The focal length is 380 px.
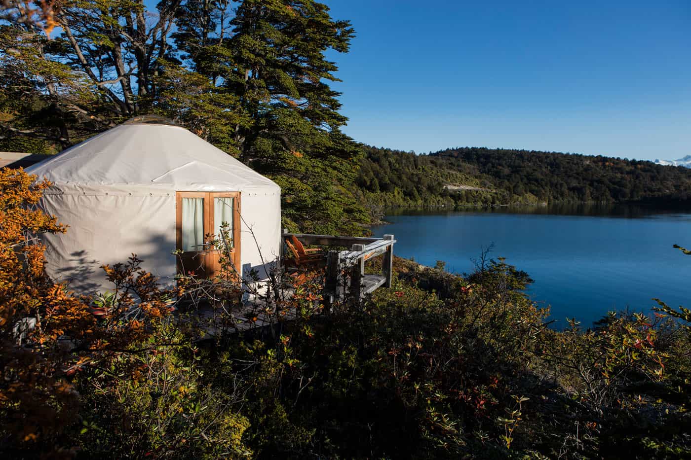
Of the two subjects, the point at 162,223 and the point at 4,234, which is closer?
the point at 4,234

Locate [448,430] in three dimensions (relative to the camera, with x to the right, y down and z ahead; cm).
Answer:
(64, 125, 239)

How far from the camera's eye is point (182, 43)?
11.6m

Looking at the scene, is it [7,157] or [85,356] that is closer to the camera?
[85,356]

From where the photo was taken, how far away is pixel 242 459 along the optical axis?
94.8 inches

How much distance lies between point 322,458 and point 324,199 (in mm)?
9205

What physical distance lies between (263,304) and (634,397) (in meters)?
2.96

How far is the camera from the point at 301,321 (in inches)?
138

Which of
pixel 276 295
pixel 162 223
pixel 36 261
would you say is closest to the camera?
pixel 36 261

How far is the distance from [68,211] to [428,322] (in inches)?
164

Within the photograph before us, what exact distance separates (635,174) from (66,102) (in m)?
67.3

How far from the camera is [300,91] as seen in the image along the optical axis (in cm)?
1197

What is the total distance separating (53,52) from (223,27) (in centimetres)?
456

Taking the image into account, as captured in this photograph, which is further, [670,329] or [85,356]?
[670,329]

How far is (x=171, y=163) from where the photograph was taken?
194 inches

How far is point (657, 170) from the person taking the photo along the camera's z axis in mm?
56500

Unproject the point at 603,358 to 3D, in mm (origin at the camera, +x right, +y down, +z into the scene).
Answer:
(1973, 980, 2934)

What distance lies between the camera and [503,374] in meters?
2.92

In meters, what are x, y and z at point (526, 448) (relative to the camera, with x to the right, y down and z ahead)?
(1.04, 1.25, 2.20)

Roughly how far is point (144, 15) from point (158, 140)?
7.77 m

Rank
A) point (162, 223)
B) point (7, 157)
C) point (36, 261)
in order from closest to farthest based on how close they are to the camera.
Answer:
point (36, 261) < point (162, 223) < point (7, 157)

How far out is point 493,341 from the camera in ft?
10.9

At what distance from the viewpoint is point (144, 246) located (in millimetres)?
4547
